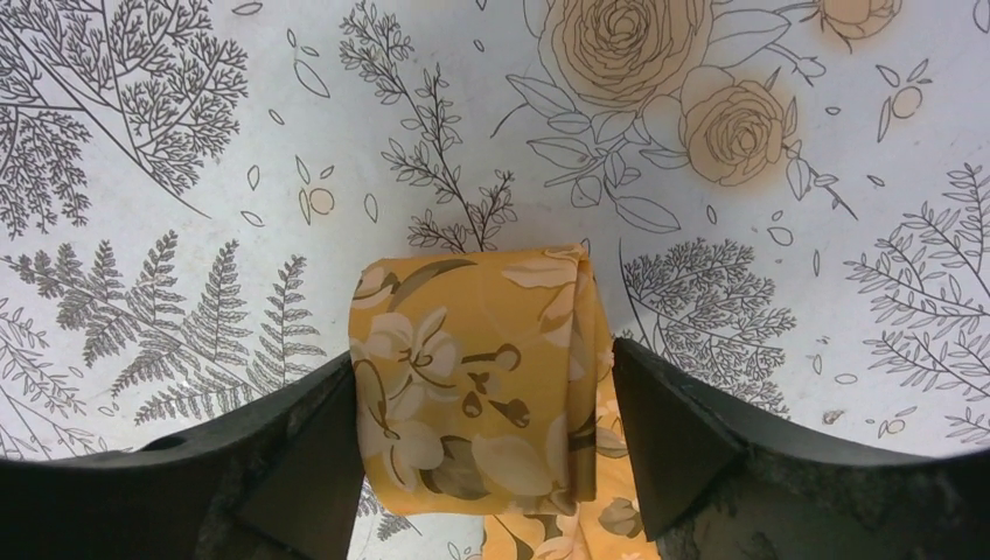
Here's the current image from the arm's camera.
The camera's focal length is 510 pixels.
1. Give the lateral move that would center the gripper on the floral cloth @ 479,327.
Left by 0.4 cm.
